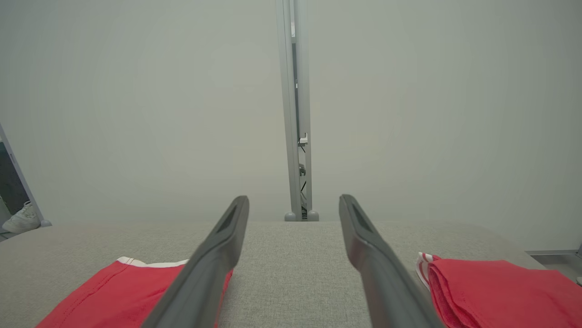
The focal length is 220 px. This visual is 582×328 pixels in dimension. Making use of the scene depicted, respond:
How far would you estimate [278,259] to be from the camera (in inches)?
13.32

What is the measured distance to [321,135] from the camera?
67.8cm

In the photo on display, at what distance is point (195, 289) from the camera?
2.61 inches

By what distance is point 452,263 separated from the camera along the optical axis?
0.825 ft

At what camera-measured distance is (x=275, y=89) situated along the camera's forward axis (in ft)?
2.107

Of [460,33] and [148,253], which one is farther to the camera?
[460,33]

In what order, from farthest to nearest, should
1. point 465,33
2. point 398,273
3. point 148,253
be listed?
point 465,33 → point 148,253 → point 398,273

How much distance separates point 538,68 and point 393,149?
42.0 cm

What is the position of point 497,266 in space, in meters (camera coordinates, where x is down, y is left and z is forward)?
(0.097, -0.237, 0.248)

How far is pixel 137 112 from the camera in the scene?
0.682 m

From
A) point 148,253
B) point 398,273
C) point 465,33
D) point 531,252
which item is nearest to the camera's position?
point 398,273

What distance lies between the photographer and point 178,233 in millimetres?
457

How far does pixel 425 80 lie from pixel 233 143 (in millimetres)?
575

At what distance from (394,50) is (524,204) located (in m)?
0.627

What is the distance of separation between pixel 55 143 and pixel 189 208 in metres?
0.497

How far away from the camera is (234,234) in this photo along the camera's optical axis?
89 millimetres

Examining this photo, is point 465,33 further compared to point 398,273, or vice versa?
point 465,33

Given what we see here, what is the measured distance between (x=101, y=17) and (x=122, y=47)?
0.097 m

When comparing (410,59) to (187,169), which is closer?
(410,59)

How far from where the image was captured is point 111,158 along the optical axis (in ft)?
2.402

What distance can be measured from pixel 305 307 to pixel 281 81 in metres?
0.578

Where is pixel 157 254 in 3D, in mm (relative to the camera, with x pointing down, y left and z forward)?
(124, 229, 381)

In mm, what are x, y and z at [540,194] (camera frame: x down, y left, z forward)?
(36, -774, 657)
